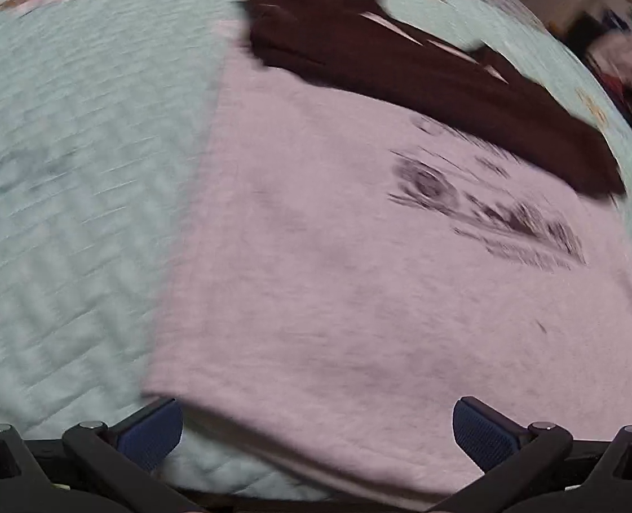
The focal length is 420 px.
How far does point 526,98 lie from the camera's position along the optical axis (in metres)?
0.444

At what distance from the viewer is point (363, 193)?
0.265 meters

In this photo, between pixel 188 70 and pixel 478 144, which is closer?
pixel 188 70

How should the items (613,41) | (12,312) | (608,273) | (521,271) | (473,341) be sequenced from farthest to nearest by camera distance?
1. (613,41)
2. (608,273)
3. (521,271)
4. (473,341)
5. (12,312)

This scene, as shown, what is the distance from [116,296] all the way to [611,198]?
52.6cm

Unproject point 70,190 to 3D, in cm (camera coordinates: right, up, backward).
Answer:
(-13.7, 4.0, -20.6)

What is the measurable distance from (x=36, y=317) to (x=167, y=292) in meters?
0.066

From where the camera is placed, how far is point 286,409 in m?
0.175

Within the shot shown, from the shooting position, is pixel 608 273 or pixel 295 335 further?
pixel 608 273

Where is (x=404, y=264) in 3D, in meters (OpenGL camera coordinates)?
(0.051, -0.004, -0.241)

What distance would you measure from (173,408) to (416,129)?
11.25 inches

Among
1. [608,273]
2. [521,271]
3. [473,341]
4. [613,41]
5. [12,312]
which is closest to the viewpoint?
[12,312]

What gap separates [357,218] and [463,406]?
5.72 inches

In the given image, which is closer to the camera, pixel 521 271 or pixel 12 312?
pixel 12 312

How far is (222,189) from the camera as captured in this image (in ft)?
0.743

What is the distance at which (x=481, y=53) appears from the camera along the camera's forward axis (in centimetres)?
50.6

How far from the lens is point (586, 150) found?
0.430m

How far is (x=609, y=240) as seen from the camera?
363 millimetres

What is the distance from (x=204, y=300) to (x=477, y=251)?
0.182m

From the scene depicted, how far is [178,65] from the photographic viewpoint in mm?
299

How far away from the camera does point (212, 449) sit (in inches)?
6.77

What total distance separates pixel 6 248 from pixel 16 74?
0.575 feet

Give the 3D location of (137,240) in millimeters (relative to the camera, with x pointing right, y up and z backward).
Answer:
(-91, 10, -204)
